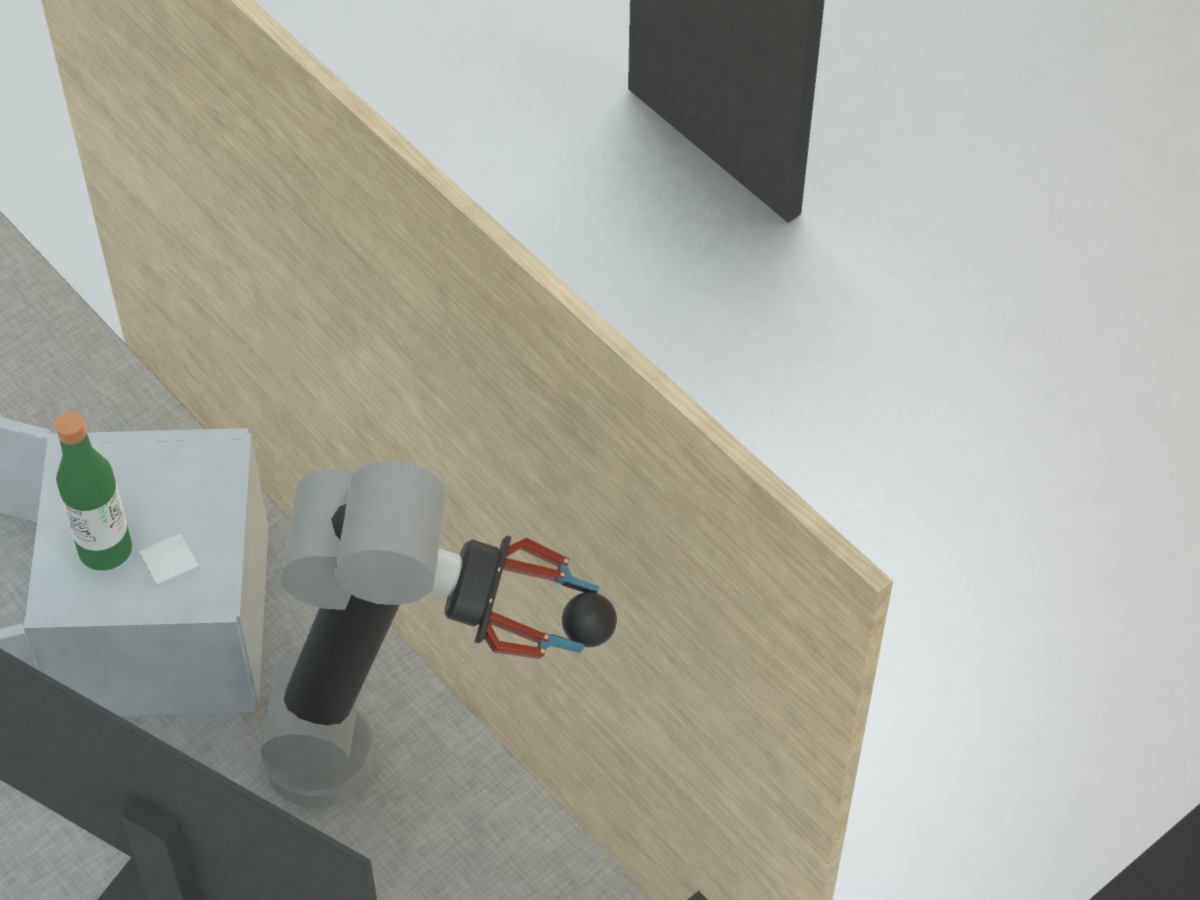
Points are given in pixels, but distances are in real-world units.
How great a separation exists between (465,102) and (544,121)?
146 mm

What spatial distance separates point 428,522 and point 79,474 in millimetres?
432

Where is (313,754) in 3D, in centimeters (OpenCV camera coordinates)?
(-31.2, 33.2, 261.2)

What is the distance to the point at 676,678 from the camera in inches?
108.76

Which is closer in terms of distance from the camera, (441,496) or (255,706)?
(441,496)

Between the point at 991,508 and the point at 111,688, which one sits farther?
the point at 991,508

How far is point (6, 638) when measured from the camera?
2.599 metres

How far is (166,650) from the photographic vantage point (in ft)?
8.702

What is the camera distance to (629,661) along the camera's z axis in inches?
112.23

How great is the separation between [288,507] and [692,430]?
1366 millimetres

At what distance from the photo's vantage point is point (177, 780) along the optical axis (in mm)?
2292

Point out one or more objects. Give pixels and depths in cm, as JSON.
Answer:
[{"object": "bottle", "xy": [90, 498], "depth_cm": 254.2}, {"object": "ball", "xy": [589, 619], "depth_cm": 242.4}]

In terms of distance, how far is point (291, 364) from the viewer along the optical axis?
10.648 feet

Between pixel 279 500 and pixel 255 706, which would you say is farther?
pixel 279 500

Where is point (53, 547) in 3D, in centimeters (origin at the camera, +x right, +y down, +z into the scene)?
(-60.8, 10.9, 266.8)

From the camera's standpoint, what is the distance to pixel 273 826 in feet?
7.349

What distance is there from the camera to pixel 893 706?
347.1 cm

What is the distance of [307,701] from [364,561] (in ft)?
1.048
